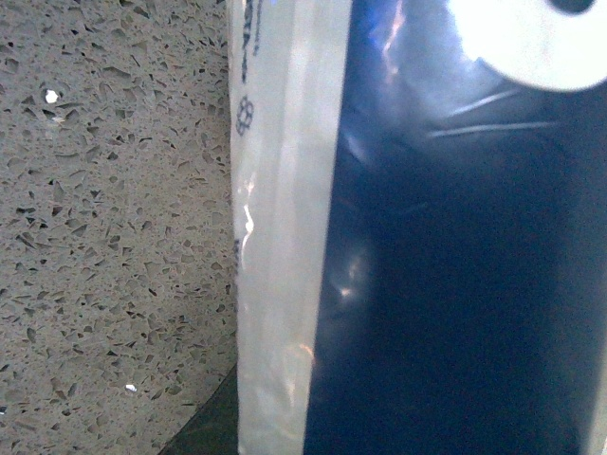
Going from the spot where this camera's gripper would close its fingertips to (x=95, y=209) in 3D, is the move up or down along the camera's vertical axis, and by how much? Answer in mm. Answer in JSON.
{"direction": "up", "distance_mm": 28}

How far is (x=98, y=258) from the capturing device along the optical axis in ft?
0.312

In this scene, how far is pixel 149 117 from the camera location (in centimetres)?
9.4

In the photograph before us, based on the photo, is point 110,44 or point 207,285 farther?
point 207,285

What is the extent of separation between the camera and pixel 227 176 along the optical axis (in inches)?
4.24

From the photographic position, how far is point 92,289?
0.313 feet

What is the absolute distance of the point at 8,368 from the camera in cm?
8.8

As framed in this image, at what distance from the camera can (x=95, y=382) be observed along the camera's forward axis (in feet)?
0.320

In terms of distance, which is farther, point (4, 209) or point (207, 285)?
point (207, 285)

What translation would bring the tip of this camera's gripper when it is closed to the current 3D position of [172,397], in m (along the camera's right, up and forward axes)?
(-0.045, -0.025, 0.006)

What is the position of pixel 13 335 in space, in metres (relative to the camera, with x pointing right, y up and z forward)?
(-0.069, -0.024, 0.088)

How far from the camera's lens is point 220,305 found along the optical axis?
11.2 centimetres

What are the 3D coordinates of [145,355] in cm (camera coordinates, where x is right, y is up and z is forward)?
(-4.3, -3.4, 10.3)

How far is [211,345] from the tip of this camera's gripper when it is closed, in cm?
3.8

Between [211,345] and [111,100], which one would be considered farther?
[211,345]

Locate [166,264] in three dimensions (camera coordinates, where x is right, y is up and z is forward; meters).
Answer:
(-0.038, -0.009, 0.103)

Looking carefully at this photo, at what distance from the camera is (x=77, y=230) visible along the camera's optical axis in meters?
0.092

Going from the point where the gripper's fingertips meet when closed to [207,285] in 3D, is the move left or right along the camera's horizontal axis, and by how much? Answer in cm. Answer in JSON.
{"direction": "left", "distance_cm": 3.6}

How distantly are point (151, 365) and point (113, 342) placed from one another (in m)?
0.012

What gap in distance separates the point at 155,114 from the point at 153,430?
86mm

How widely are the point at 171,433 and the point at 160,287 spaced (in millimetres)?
43

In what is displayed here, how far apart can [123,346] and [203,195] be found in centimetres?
4.6

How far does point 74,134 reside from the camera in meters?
0.087
